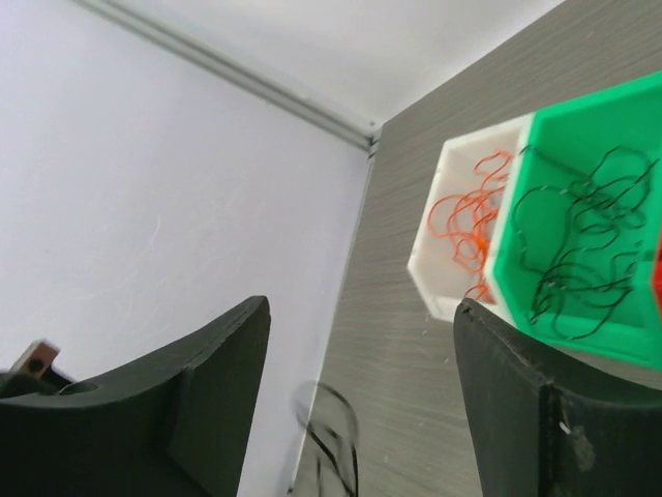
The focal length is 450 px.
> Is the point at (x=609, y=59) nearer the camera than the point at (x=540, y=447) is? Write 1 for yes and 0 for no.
0
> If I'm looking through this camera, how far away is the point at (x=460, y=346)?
13.6 cm
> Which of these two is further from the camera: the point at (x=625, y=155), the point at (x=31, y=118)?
the point at (x=31, y=118)
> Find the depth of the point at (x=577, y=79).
43.1 cm
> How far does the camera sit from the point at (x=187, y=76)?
78.3 cm
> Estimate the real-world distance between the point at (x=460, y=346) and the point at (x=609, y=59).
40.7 cm
